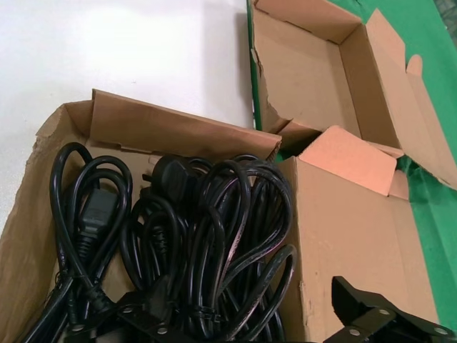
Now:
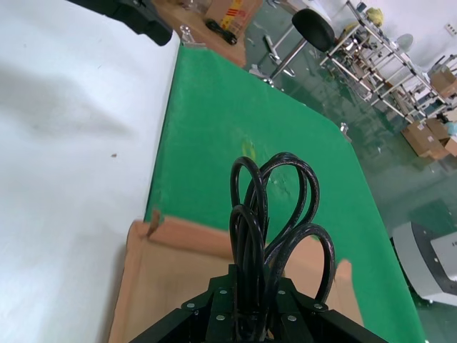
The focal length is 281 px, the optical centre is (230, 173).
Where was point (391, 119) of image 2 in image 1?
out of view
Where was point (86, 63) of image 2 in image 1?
out of view
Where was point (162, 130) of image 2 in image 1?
out of view
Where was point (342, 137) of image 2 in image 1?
out of view
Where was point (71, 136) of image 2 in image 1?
out of view
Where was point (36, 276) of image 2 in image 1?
[188, 20]
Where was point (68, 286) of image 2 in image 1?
[209, 29]
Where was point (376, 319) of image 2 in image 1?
[444, 106]
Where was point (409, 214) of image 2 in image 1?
out of view
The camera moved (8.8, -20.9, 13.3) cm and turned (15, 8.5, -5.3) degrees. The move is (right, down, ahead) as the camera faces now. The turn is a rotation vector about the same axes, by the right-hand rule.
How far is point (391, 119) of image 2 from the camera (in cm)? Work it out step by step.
Same point in image 1: out of view, so can't triangulate
Depth ≈ 444.3 cm
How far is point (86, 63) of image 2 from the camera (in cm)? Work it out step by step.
Same point in image 1: out of view, so can't triangulate
Depth ≈ 44.8 cm
